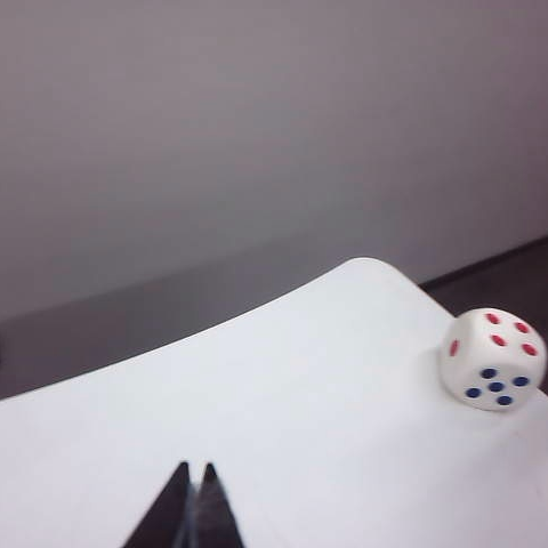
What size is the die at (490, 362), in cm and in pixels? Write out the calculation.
Physical size ≈ 10.8 cm
Endpoints: (472, 405), (512, 315)
Size in pixels = √((512 − 472)² + (405 − 315)²) = 98 px
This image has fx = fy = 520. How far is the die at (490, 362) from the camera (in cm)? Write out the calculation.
Distance = focal length × physical size ÷ size in pixels = 520 × 10.8 ÷ 98 = 57.3 cm
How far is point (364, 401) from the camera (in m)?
0.558
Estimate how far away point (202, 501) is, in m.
0.087
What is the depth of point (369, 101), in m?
1.011
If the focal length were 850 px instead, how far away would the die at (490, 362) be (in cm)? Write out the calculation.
Distance = focal length × physical size ÷ size in pixels = 850 × 10.8 ÷ 98 = 93.7 cm
